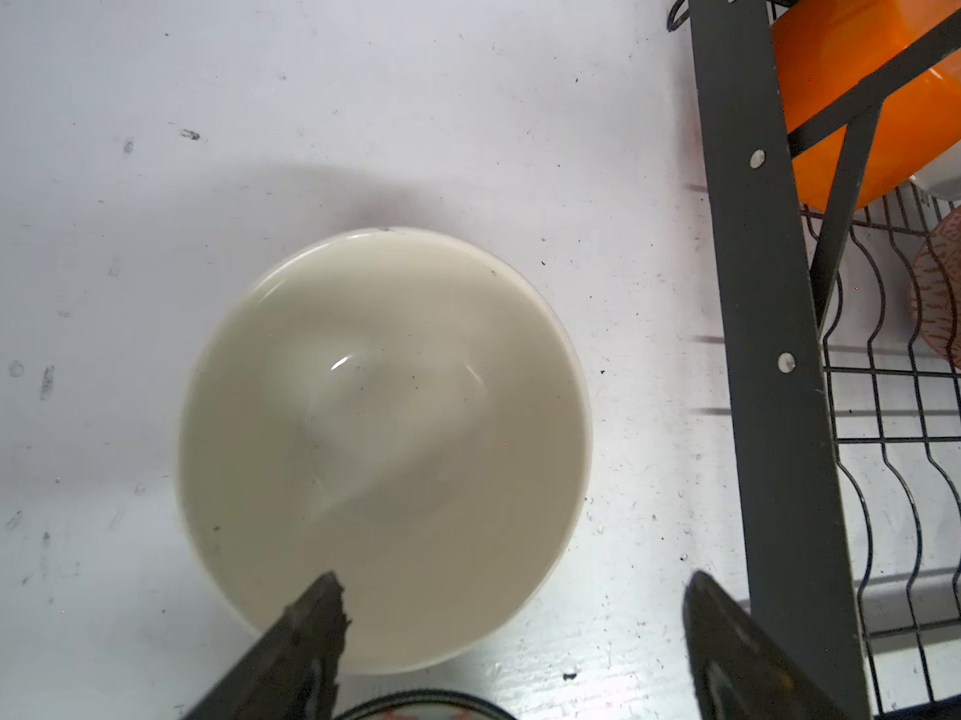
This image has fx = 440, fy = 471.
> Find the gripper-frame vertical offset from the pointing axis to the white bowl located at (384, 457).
1.2 inches down
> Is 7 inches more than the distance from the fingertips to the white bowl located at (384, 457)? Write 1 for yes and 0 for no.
1
